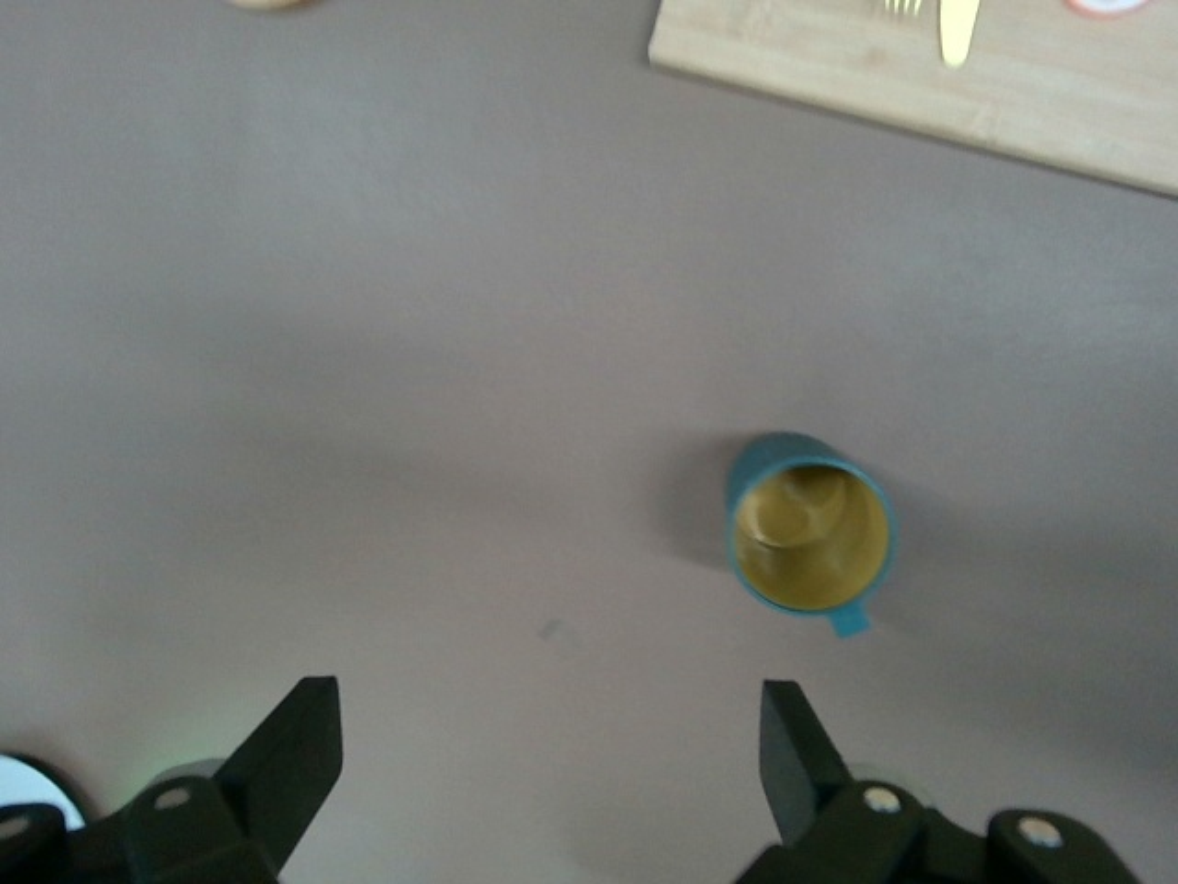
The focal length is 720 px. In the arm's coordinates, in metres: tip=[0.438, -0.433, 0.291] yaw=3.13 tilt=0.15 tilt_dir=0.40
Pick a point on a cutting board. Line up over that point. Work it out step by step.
Cutting board: pixel (959, 83)
Where the gripper would land: (645, 476)
Gap right in the image ≈ 0.172 m
Gap up in the image ≈ 0.221 m
Image right, in the arm's axes = (cos(yaw), sin(yaw)) = (cos(3.13), sin(3.13)) = (-1.000, 0.012)
Image up, in the arm's axes = (-sin(yaw), cos(yaw)) = (-0.012, -1.000)
Move = gap right * image right + gap up * image up = 0.172 * (-1.000, 0.012) + 0.221 * (-0.012, -1.000) = (-0.175, -0.219) m
New position = tip + move = (0.438, -0.433) + (-0.175, -0.219) = (0.263, -0.652) m
Distance to move = sqrt((-0.175)^2 + (-0.219)^2) = 0.280 m
Lined up to begin with (within 0.02 m)? 0.280 >= 0.02, so no
